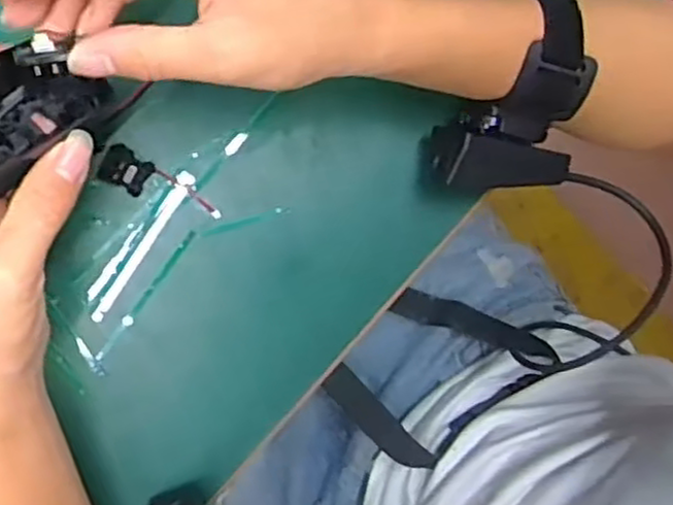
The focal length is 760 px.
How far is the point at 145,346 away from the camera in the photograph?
1.307ft

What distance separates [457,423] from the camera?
1.703 feet

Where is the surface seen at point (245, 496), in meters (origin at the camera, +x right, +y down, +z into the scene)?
(-0.067, 0.181, 0.565)

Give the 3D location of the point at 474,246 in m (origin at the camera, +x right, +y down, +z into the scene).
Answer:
(0.106, -0.004, 0.584)

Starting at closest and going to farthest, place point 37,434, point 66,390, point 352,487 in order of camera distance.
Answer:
1. point 37,434
2. point 66,390
3. point 352,487

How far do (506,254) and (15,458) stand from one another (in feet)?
1.288

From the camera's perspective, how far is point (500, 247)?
1.966 feet

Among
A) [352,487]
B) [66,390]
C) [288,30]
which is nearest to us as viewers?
[288,30]

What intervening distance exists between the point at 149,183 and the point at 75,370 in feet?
0.341

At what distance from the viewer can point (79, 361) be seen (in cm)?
39.4

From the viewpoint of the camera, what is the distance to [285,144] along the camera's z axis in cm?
40.5

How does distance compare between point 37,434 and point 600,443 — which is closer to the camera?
point 37,434

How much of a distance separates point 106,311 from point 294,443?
9.07 inches

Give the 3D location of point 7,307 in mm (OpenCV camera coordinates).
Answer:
(-128, 21, 297)

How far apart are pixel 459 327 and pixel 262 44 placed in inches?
12.81

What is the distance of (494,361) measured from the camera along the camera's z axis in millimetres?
548

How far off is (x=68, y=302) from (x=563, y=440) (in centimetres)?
29.4

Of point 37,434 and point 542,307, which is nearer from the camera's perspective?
point 37,434

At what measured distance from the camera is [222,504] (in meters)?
0.561

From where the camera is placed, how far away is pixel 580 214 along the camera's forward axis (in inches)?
26.01

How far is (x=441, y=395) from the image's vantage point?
1.803 ft

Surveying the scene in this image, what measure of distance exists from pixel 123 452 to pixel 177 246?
4.38 inches

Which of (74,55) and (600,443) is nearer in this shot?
(74,55)
